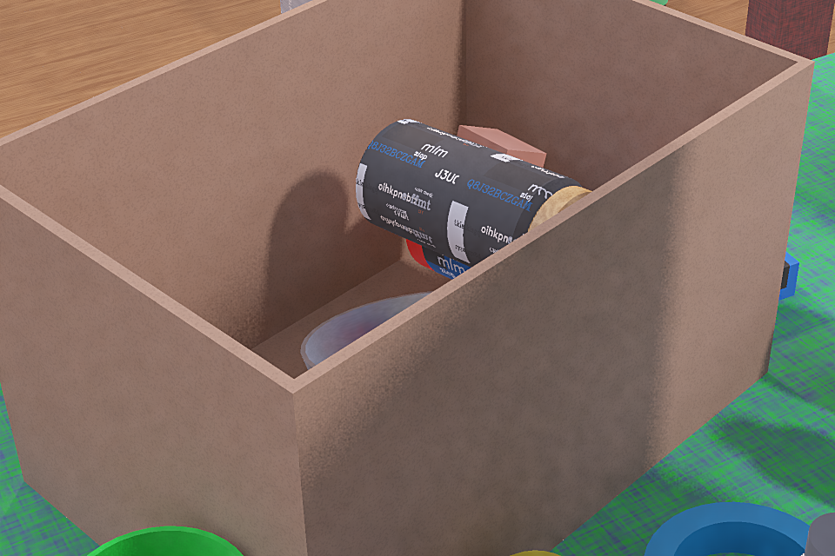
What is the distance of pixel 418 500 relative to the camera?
708mm

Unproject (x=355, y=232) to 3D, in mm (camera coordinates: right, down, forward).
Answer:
(-41, -30, 1003)

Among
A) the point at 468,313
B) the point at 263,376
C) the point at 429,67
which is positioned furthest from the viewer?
the point at 429,67

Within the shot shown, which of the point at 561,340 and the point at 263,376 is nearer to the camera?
the point at 263,376

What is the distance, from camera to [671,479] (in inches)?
34.40

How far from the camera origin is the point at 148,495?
0.76m

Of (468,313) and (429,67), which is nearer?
(468,313)

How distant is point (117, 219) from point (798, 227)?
500 millimetres

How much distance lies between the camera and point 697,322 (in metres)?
0.85

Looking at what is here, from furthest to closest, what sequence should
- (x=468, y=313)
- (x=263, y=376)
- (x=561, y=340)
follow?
(x=561, y=340) → (x=468, y=313) → (x=263, y=376)

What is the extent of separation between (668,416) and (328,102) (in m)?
0.28

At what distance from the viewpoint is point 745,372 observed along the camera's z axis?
925 mm

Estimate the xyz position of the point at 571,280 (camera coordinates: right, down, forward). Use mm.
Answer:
(74, 1, 726)

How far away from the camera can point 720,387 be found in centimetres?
90.7

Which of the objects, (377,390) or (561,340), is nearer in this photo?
(377,390)

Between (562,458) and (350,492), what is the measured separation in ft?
0.56

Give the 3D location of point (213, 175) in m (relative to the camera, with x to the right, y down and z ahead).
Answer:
(-0.120, -0.060, 0.885)

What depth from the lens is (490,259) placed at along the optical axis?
676mm

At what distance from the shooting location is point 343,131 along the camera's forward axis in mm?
952

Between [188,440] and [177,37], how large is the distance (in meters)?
2.12

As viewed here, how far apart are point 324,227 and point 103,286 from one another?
30.4 centimetres

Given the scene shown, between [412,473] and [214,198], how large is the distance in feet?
0.88

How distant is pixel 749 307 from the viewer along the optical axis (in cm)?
88.9
